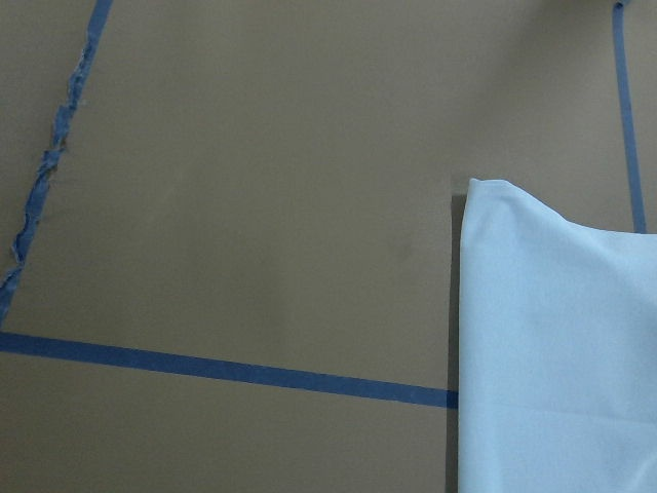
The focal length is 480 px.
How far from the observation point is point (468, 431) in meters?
0.27

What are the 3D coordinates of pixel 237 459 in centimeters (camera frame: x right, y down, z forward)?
(-4.8, 11.1, 25.3)

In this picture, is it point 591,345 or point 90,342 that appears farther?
point 591,345

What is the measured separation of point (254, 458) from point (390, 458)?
75 mm

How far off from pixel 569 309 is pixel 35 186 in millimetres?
339

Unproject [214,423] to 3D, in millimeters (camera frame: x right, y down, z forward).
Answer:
(-62, 94, 257)

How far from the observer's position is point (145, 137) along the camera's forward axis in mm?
301

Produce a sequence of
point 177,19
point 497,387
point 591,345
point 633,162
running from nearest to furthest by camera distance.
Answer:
point 497,387
point 591,345
point 177,19
point 633,162

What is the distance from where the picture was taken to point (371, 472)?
0.856 ft

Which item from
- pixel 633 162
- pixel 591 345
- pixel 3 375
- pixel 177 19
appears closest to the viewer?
pixel 3 375

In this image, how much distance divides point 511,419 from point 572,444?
0.04m

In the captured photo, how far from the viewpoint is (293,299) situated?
28.4cm

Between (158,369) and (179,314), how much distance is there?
0.102 feet

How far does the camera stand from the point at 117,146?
0.30 m

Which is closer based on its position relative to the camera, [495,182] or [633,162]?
[495,182]

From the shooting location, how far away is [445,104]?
1.136ft

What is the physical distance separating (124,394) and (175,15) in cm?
25.2

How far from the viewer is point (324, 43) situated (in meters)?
0.34

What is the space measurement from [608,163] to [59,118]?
0.38 meters

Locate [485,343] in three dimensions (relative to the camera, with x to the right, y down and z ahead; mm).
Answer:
(95, 57, 291)

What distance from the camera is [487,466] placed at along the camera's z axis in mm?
267

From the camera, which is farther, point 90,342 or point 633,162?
point 633,162

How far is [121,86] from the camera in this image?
0.31 metres
